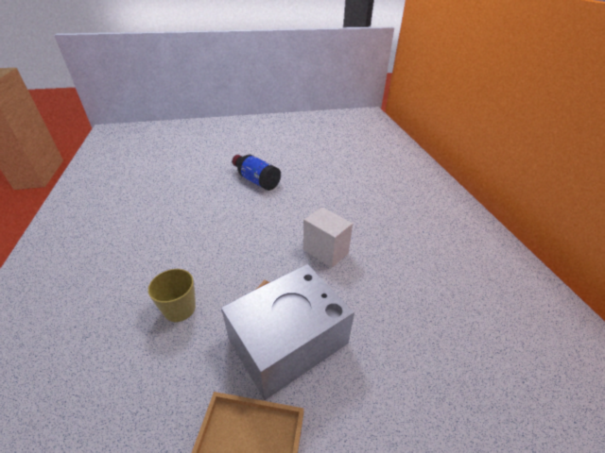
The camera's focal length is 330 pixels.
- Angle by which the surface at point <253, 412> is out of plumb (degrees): 89
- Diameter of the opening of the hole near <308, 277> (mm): 13
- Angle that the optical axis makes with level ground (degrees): 40
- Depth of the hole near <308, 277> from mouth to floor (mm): 9
